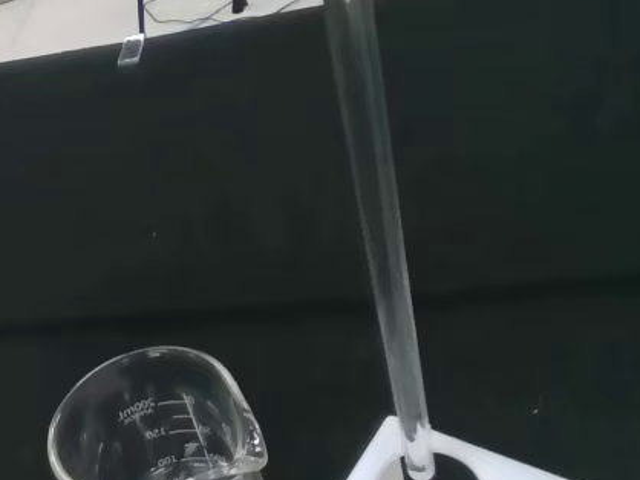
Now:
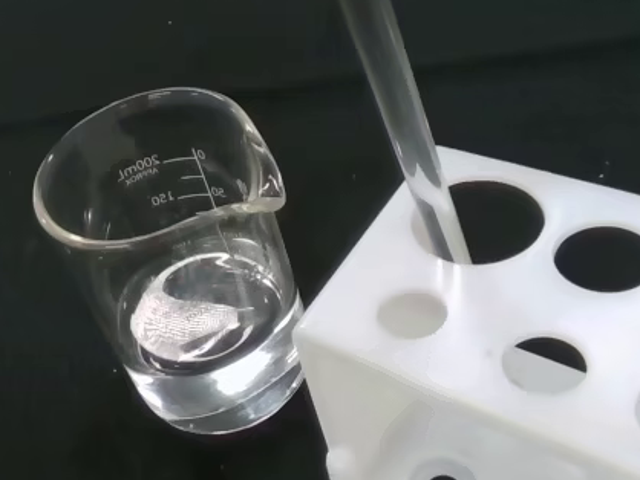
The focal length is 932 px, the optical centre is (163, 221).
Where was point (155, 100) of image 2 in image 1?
[154, 357]
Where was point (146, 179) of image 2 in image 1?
[142, 418]
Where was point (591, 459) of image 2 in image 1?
out of view
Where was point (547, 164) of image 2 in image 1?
[490, 396]
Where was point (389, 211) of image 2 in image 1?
[356, 477]
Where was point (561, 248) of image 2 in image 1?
out of view
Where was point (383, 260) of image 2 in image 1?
out of view
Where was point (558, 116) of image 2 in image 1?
[498, 350]
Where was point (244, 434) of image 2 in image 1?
out of view
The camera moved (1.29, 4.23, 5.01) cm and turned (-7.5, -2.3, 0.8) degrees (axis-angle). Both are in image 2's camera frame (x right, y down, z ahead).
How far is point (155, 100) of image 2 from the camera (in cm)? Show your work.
Same point in image 1: (154, 357)
Lens distortion: small
With the camera's turn undone = (154, 357) rotated by (7.5, 2.3, -0.8) degrees = (192, 234)
Shift in y = 234 - 100 = 134 px
Pixels from centre = 234 - 221 = 13 px
Depth = (focal length * move down - pixels from centre * move ahead) / shift = (932 * 4.23 - 13 * 5.01) / 134 = (3942.36 - 65.13) / 134 = 3877.23 / 134 = 28.9 cm
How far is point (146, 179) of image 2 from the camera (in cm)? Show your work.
Same point in image 1: (142, 418)
Lens distortion: small
With the camera's turn undone = (142, 418) rotated by (7.5, 2.3, -0.8) degrees = (181, 293)
Shift in y = 293 - 179 = 114 px
Pixels from centre = 293 - 221 = 72 px
Depth = (focal length * move down - pixels from centre * move ahead) / shift = (932 * 4.23 - 72 * 5.01) / 114 = (3942.36 - 360.72) / 114 = 3581.64 / 114 = 31.4 cm
